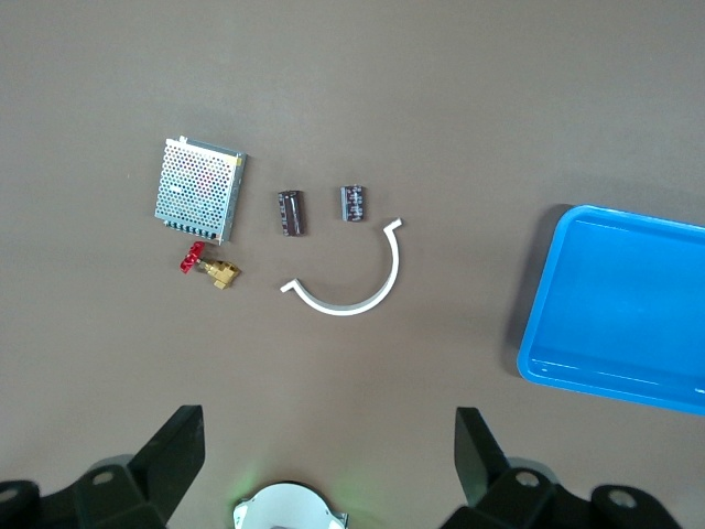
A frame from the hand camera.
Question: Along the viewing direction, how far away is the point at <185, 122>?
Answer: 59.7 cm.

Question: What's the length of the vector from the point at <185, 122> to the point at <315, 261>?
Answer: 26.7 cm.

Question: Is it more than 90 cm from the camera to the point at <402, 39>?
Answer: No.

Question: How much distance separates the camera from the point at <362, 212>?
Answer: 61.0 cm.

